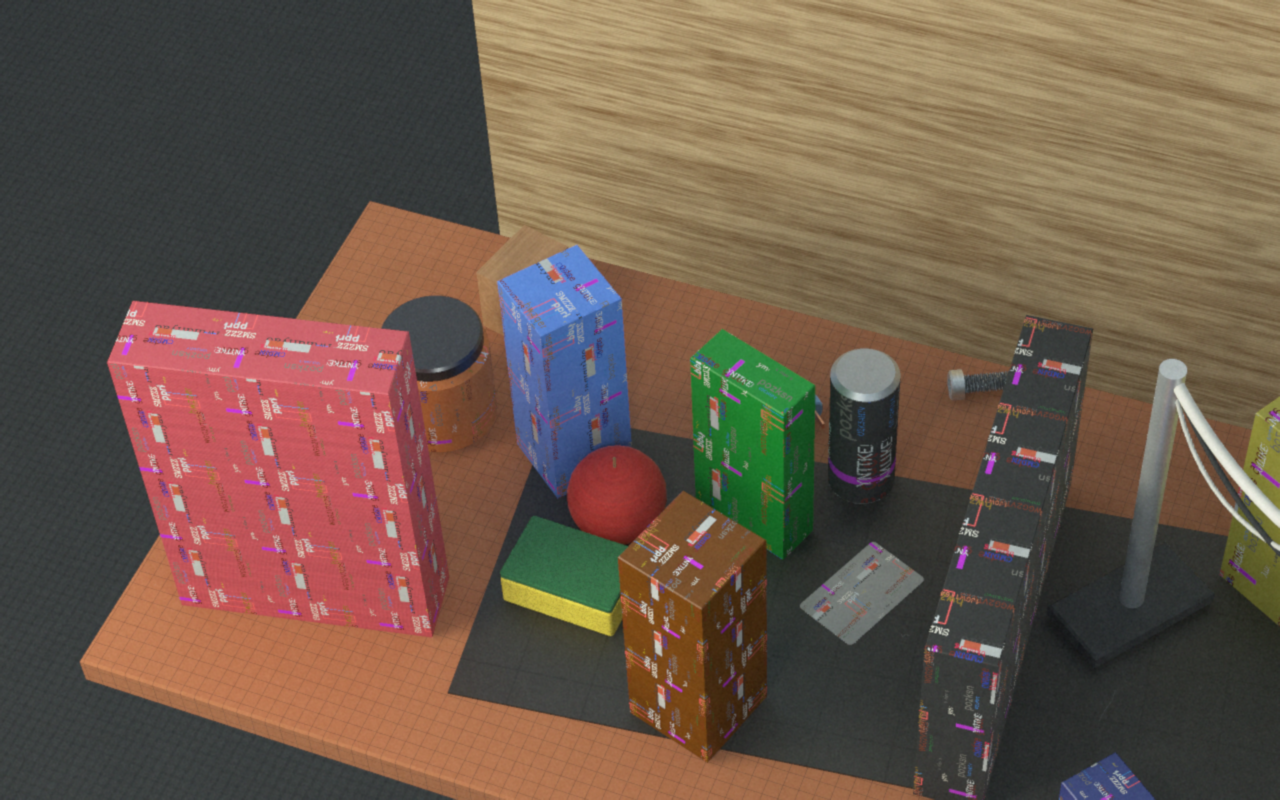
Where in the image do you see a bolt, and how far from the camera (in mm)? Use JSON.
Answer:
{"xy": [973, 383], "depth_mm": 2079}

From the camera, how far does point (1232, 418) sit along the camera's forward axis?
2438mm

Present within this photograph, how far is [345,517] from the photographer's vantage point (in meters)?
1.857

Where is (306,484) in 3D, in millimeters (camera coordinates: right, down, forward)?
(-240, 61, 1835)

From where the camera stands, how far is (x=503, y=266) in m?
2.117

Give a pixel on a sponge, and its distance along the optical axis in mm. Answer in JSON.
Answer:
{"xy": [565, 575], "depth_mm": 1944}

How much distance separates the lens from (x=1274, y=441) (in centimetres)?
181.3

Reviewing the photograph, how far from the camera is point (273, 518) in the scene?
6.151 feet

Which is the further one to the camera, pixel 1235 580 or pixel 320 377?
pixel 1235 580

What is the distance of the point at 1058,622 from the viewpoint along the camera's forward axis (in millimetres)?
1931

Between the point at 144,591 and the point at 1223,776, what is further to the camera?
the point at 144,591

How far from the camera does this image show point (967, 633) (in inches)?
67.56

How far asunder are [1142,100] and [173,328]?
0.880 meters

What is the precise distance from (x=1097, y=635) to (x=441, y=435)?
0.542m

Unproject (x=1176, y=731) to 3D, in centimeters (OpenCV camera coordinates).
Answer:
(39.4, 24.3, 187.5)

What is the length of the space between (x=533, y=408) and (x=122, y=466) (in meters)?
1.221

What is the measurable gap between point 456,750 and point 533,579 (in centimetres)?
14.4

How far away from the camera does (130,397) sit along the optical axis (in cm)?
179.3

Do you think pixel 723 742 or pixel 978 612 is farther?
pixel 723 742
